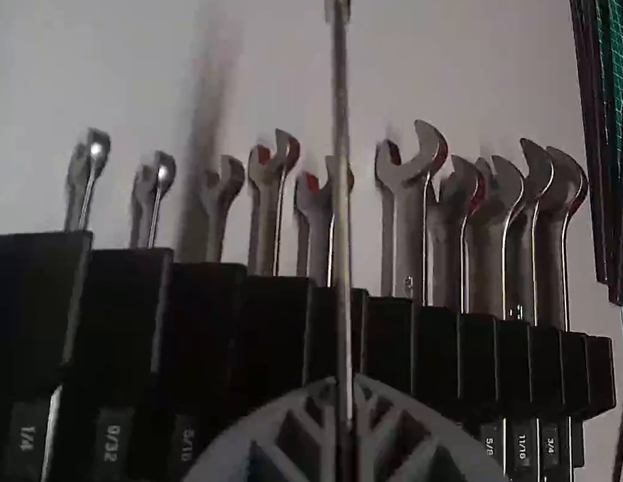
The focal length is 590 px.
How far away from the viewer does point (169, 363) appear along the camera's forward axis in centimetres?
14.2

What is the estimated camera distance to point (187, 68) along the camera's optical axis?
0.616 ft

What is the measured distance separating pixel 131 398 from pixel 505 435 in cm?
13.3

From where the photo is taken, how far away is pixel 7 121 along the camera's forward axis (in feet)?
0.50

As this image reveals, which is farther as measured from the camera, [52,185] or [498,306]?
[498,306]

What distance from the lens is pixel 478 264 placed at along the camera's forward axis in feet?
0.74

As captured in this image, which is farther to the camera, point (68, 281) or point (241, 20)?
point (241, 20)

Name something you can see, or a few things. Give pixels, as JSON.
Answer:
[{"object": "case", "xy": [166, 326]}]

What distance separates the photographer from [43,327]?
123 millimetres

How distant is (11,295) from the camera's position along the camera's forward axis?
0.13 m

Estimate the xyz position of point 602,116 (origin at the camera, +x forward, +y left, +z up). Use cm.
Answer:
(34.4, -17.8, 7.7)

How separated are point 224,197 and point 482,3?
0.664 feet

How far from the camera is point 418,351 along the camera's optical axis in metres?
0.17

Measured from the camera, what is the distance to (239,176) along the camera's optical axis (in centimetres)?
17.7

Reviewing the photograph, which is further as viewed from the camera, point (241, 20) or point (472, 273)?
point (472, 273)

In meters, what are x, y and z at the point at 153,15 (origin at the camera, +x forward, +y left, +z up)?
(0.185, 0.051, 0.072)

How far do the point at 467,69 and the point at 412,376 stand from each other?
0.17 metres

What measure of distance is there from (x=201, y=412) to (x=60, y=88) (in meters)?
0.10
